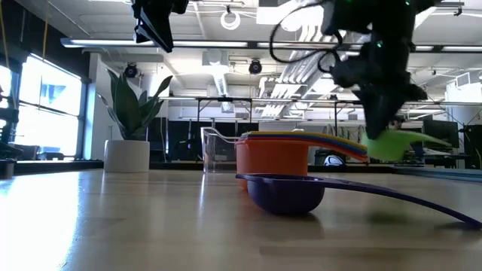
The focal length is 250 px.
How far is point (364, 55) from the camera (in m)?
0.380
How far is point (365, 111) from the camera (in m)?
0.379
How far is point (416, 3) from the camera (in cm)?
34.9
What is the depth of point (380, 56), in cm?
35.6
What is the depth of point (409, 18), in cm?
34.6
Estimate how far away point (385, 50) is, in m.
0.353
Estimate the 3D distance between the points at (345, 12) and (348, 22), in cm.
1.6
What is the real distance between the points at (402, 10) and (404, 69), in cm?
8.1
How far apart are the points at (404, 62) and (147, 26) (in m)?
0.444
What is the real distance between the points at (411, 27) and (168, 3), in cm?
39.4
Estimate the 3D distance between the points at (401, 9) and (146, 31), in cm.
42.7
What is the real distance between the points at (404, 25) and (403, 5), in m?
0.028
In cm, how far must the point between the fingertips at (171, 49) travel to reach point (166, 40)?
1.9
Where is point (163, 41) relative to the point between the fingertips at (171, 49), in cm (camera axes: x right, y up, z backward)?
-1.2, 1.0, 1.1
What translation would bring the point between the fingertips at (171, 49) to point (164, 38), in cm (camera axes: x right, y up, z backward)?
-0.8, 1.5, 1.6
